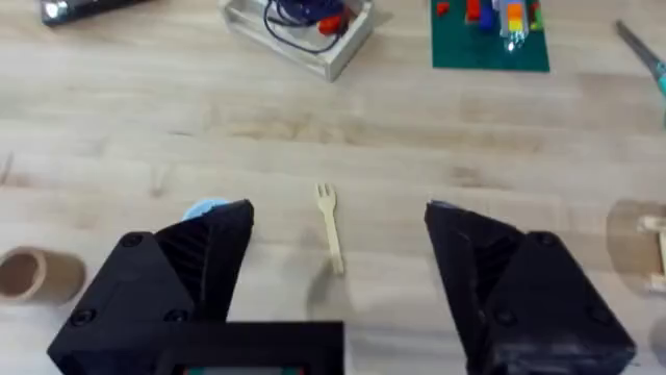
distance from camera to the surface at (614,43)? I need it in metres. 0.543 metres
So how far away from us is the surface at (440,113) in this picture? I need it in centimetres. 50.5 centimetres
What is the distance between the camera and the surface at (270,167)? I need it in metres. 0.480 metres
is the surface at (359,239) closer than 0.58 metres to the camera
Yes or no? yes
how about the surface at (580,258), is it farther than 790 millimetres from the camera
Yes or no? no
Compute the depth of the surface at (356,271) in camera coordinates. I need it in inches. 17.2 inches
